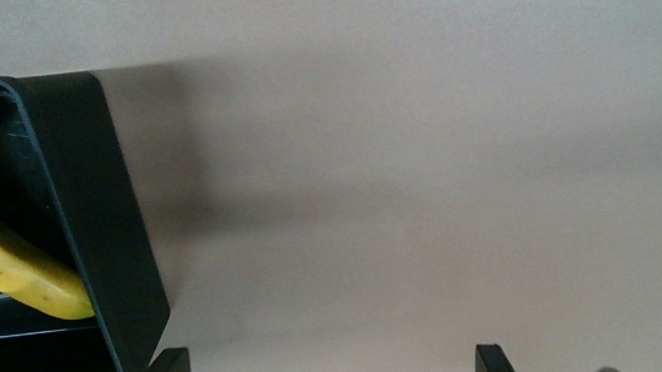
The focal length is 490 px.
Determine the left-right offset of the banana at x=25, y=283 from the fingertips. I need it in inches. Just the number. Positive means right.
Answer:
-9.8
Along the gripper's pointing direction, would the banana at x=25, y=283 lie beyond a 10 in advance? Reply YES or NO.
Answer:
NO
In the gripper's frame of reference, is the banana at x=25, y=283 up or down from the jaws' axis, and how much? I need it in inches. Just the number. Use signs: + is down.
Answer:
1.8
